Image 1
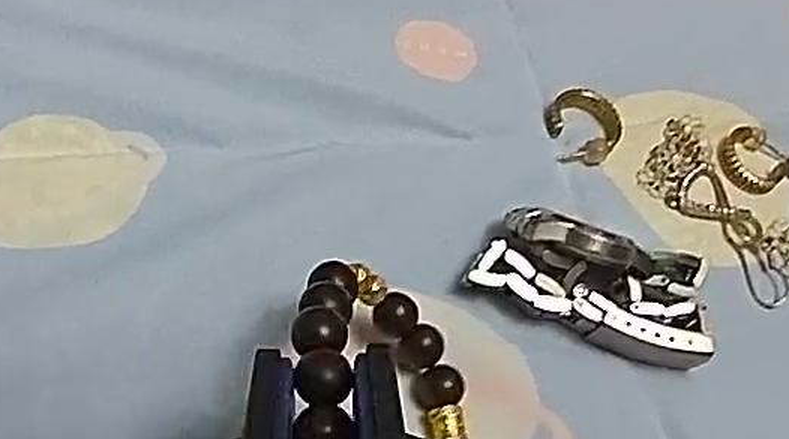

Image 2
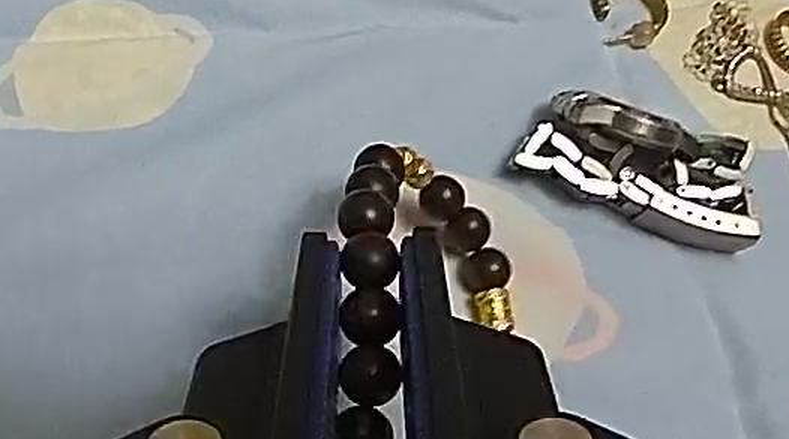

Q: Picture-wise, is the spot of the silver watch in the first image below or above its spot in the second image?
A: below
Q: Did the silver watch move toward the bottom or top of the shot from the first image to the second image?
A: top
